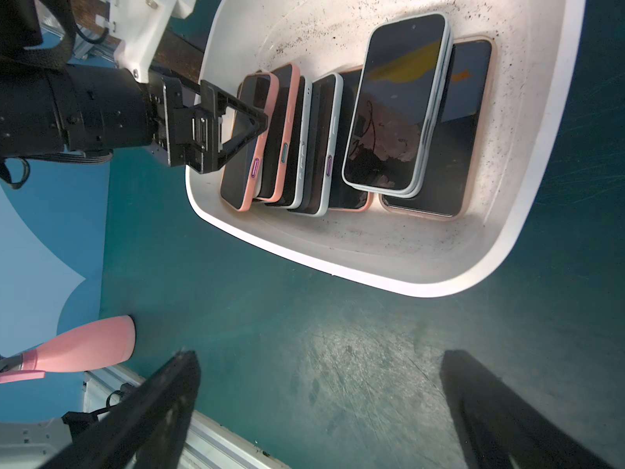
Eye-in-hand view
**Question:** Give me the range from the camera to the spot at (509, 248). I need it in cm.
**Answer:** 15.3 cm.

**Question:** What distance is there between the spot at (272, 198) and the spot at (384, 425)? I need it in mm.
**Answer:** 244 mm.

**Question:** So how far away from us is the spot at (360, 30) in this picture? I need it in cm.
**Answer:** 29.3 cm.

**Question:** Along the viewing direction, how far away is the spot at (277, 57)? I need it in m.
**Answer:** 0.361 m.

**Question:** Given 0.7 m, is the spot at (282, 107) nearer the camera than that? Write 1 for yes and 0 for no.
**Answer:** 1

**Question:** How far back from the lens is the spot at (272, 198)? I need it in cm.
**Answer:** 29.7 cm.

